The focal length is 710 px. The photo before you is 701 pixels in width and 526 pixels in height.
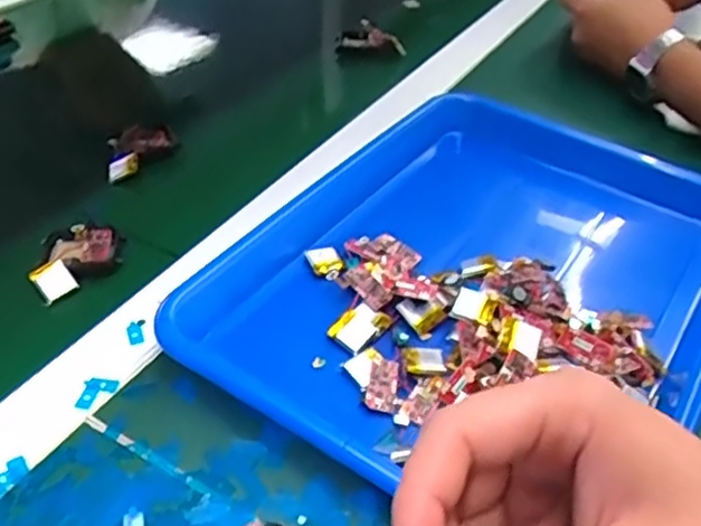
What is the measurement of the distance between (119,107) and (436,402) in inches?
42.03

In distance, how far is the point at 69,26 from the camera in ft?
3.840

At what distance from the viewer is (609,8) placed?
1.973 ft

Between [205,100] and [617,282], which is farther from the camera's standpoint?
[205,100]

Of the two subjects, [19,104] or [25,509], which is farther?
[19,104]

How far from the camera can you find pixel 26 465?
316 mm

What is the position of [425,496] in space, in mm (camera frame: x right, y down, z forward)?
(20, 63, 191)

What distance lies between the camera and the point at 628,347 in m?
0.361

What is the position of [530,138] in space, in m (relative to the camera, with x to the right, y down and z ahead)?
(0.133, -0.092, 0.523)

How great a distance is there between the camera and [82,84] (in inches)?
47.68

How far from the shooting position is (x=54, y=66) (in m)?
1.191

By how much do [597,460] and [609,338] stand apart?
18.3cm

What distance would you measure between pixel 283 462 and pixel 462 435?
0.481ft

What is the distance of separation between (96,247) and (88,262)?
0.53 inches

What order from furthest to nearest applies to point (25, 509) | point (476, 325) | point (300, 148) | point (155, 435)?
point (300, 148) → point (476, 325) → point (155, 435) → point (25, 509)

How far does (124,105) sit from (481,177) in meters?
0.879

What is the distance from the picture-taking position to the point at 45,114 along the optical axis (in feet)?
4.062

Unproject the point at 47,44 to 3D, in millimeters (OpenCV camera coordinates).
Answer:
(-502, -362, 1169)

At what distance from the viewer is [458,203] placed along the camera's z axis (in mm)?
610

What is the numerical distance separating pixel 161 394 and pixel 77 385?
42 millimetres

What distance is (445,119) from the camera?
0.546 meters

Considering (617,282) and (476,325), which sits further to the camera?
(617,282)

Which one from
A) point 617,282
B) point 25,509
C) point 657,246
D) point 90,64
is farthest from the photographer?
point 90,64
